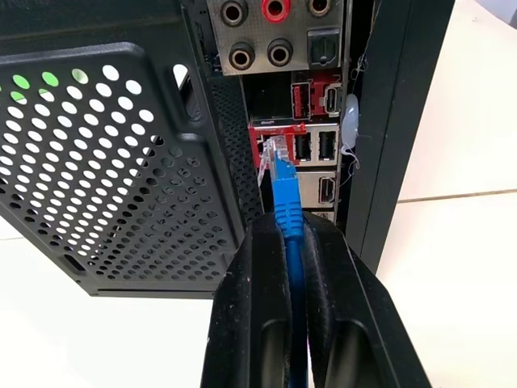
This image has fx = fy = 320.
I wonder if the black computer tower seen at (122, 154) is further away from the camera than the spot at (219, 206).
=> no
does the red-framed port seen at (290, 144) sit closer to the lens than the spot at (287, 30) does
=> no
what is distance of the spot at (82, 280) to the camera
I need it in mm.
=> approx. 204 mm
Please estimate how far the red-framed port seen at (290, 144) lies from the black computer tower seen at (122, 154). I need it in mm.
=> approx. 66 mm
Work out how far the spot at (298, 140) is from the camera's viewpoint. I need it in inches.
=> approx. 5 in
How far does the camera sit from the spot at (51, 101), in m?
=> approx. 0.11 m
